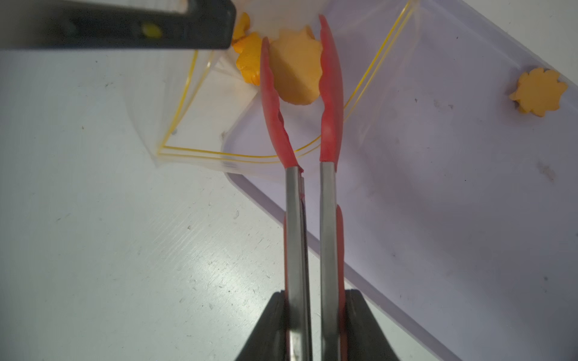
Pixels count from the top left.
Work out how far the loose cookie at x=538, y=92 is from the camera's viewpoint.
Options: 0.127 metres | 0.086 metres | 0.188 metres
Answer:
0.188 metres
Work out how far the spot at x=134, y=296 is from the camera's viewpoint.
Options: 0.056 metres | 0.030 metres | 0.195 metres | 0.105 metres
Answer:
0.195 metres
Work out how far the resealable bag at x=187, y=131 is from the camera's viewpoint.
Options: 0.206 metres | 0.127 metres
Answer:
0.206 metres
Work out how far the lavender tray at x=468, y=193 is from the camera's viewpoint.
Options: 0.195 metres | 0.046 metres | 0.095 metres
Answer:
0.195 metres
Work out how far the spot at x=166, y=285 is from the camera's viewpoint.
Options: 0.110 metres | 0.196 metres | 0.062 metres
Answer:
0.196 metres
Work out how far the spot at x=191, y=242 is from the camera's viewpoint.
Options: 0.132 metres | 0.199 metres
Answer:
0.199 metres
